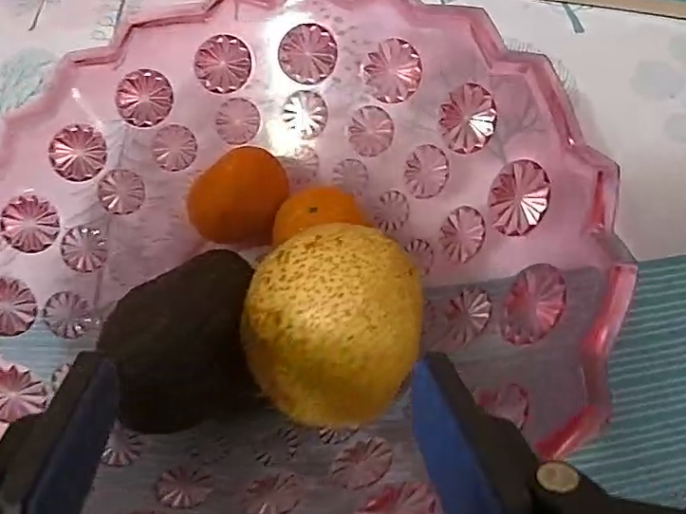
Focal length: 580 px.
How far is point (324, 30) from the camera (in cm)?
26.4
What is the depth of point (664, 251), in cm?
21.5
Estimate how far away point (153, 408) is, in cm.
19.7
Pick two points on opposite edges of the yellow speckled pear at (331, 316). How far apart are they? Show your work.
Physical span ≈ 6.3 cm
Edges: (331, 225), (331, 425)
Apparent span = 425 - 225 = 200 px
